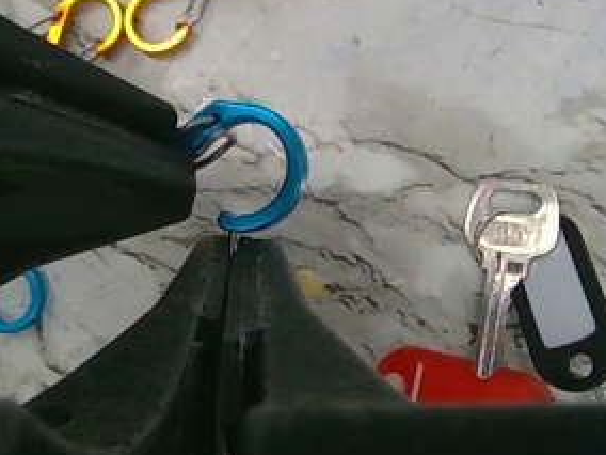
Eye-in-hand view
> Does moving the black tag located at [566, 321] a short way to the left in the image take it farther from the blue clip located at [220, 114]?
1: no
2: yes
1
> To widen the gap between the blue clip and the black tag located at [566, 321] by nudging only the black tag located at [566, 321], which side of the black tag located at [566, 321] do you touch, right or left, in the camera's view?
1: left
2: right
1
